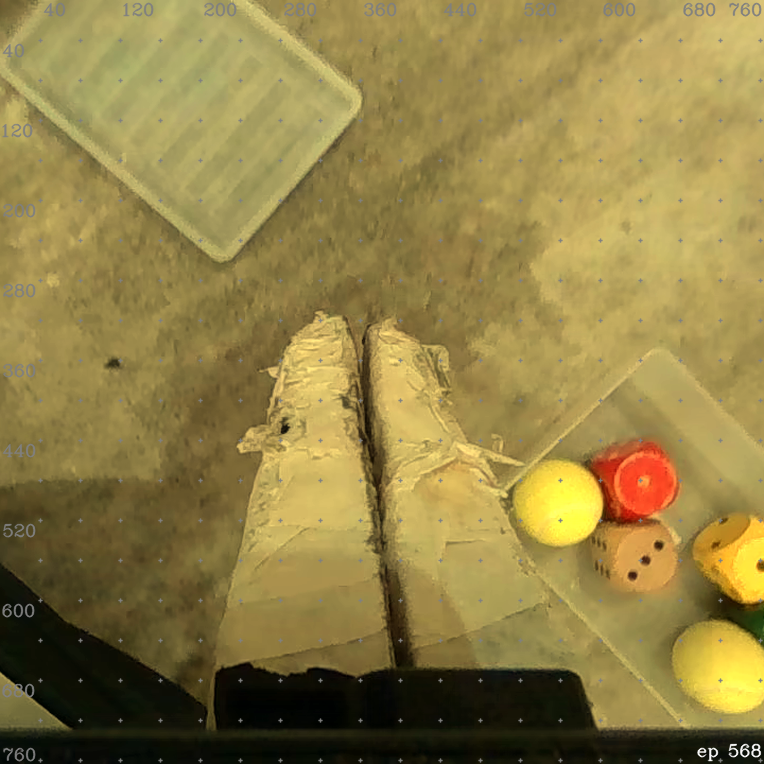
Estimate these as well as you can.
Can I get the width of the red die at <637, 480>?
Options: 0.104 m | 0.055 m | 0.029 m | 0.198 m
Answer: 0.055 m
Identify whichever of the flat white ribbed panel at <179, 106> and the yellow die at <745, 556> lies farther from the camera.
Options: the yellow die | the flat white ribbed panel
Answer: the flat white ribbed panel
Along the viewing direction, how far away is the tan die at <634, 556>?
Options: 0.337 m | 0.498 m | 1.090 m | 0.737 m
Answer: 0.498 m
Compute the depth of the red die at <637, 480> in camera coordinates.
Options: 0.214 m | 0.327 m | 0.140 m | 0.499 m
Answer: 0.499 m
